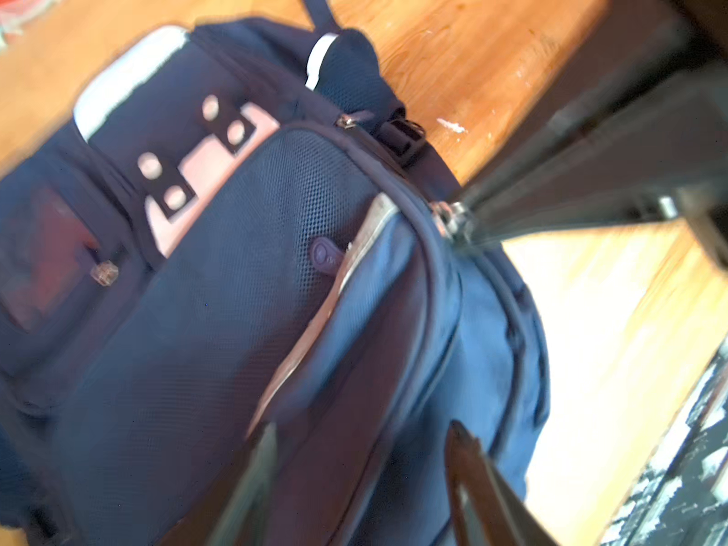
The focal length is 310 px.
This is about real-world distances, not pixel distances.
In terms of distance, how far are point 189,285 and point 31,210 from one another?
17.8 centimetres

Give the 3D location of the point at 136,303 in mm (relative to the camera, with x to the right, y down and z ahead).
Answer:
(-147, 18, 194)

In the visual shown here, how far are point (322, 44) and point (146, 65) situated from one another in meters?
0.14

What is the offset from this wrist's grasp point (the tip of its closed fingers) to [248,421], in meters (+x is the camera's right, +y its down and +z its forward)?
(-0.055, 0.021, 0.059)

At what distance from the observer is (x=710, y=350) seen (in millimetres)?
272

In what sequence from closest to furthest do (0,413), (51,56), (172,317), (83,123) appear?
(172,317)
(0,413)
(83,123)
(51,56)

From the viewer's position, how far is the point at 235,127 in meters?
0.20

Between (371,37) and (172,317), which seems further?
(371,37)

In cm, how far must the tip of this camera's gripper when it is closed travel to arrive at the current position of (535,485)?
23.6

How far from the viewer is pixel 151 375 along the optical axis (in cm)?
18.4

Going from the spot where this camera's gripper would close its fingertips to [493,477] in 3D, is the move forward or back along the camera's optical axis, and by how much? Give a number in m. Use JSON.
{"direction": "back", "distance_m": 0.023}

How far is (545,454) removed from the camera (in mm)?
255

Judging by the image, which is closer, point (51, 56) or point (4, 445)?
point (4, 445)

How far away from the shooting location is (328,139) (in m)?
0.14

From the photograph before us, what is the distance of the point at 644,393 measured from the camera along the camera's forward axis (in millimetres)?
265

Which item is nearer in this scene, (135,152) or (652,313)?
(135,152)

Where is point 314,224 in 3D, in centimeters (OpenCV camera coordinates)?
(-2.4, -2.1, 14.4)

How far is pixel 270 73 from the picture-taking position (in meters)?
0.20

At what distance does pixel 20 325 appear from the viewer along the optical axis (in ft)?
0.70

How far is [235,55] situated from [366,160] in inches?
6.34

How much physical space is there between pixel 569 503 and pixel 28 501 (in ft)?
1.27

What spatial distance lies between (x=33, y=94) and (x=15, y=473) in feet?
1.09

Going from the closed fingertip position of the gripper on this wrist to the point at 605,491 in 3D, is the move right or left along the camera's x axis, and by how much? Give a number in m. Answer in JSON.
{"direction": "right", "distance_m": 0.195}

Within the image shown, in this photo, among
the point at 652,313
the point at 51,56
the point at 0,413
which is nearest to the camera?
the point at 0,413

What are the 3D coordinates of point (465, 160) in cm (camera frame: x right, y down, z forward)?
(9.8, -10.2, 29.6)

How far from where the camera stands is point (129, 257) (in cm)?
21.4

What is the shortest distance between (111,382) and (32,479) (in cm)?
8.5
